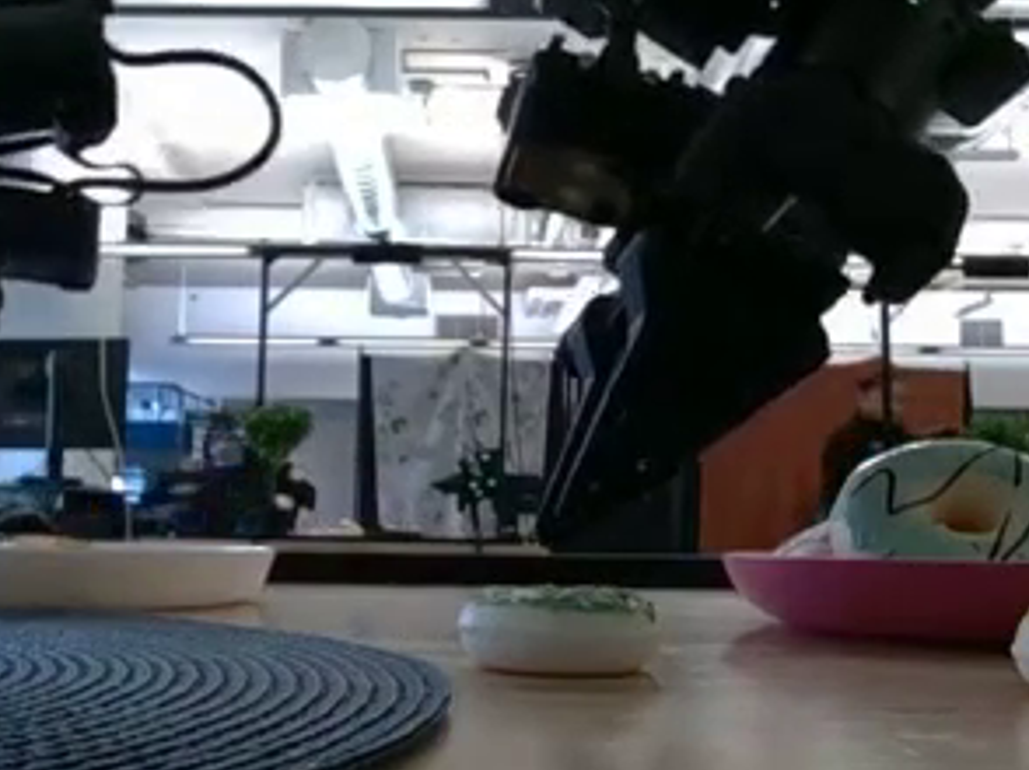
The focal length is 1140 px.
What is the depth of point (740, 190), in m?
0.327
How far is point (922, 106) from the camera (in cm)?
35.0
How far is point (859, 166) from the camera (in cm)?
25.6
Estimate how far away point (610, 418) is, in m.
0.304
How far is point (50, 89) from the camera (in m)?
0.498
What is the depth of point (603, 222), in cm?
37.1
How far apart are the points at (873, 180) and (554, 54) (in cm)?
10.5
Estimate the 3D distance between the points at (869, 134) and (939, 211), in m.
0.023
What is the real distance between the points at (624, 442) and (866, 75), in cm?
13.7
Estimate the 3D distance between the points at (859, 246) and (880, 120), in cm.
7.0
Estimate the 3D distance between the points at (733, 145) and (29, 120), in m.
0.358
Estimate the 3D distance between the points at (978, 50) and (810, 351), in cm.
14.1
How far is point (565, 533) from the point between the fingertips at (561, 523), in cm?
1.7
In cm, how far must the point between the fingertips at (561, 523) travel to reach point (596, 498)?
2.2
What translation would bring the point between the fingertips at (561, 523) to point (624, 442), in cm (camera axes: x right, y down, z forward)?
1.5, -2.3, -1.9
